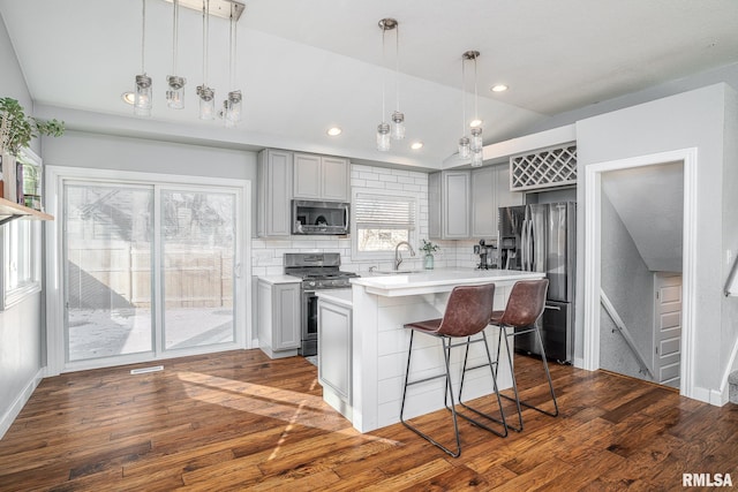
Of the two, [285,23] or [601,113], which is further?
[601,113]

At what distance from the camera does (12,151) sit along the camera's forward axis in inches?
82.9

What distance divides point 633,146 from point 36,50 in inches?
191

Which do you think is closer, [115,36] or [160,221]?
[115,36]

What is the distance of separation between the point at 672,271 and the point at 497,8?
344 cm

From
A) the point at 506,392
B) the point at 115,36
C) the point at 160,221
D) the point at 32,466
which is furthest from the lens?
the point at 160,221

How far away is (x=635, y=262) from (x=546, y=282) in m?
2.13

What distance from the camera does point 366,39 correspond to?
3068mm

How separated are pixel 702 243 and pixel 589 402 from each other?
1539 millimetres

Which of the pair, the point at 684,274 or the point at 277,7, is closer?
the point at 277,7

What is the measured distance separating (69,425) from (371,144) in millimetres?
3985

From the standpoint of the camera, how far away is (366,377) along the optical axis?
263 centimetres

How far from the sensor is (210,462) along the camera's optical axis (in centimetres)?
230

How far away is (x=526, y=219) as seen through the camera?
441 centimetres

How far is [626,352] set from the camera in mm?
4184

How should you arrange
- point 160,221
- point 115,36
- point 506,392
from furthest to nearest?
1. point 160,221
2. point 506,392
3. point 115,36

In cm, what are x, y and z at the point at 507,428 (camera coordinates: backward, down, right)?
(-269, 124, 95)

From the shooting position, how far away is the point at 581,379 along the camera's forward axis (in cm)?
362

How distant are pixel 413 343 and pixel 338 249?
2.62 m

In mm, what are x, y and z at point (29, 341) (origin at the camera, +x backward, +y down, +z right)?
(-3312, 803, -2848)

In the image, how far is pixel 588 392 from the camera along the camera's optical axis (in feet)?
10.9

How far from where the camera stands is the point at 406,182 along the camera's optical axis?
5.80 meters

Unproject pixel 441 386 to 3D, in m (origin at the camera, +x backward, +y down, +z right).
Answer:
(-3.01, 1.07, 0.55)
